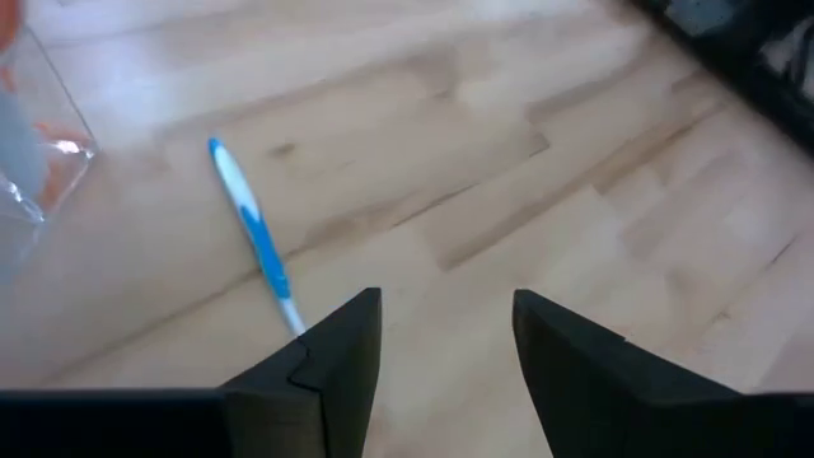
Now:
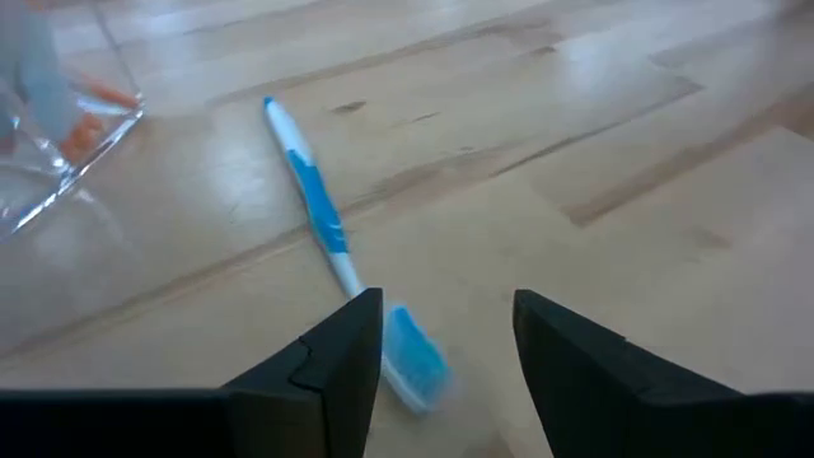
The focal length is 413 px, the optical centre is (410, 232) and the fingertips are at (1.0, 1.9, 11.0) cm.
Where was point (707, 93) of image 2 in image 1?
[551, 151]
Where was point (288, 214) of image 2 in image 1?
[239, 259]
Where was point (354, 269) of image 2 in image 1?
[296, 310]
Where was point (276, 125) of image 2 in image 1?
[225, 175]
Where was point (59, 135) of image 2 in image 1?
[33, 189]
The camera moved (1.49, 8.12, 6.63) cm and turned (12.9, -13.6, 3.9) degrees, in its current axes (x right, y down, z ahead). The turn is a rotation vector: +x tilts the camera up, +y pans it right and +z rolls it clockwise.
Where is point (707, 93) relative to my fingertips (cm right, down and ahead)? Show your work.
Same point in image 1: (551, 151)
Lens distortion: small
With the camera's turn undone = (551, 151) rotated by (-12.9, 13.6, -3.9) degrees = (664, 228)
Parallax in y = 228 − 93 = 135 px
Pixels from centre = 228 − 232 = -4 px
Depth = (focal length × move down − pixels from centre × move ahead) / parallax = (413 × 8.12 − (-4) × 6.63) / 135 = (3353.56 − (-26.52)) / 135 = 3380.08 / 135 = 25.0 cm
Right of the camera ≈ 18.2 cm
Down from the camera ≈ -8.5 cm
From the fingertips = (right, down, depth) − fingertips = (18.2, -8.5, 25.0) − (1.0, 1.9, 11.0) = (17.2, -10.4, 14.0) cm
If I closed now, would that point be between the fingertips? no
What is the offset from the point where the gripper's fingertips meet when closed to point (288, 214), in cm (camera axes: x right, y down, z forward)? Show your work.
Same point in image 1: (239, 259)
Lens distortion: small
With the camera's turn undone = (239, 259) rotated by (-12.9, 13.6, -3.9) degrees = (346, 359)
Parallax in y = 359 − 214 = 145 px
Pixels from centre = 359 − 232 = 127 px
Depth = (focal length × move down − pixels from centre × move ahead) / parallax = (413 × 8.12 − 127 × 6.63) / 145 = (3353.56 − 842.01) / 145 = 2511.55 / 145 = 17.3 cm
Right of the camera = (x − centre x) × depth / focal length = (288 − 410) × 17.3 / 413 = -5.1 cm
Down from the camera = (y − centre y) × depth / focal length = (214 − 232) × 17.3 / 413 = -0.8 cm
From the fingertips = (right, down, depth) − fingertips = (-5.1, -0.8, 17.3) − (1.0, 1.9, 11.0) = (-6.1, -2.7, 6.3) cm
If I closed now, would that point be between the fingertips? no
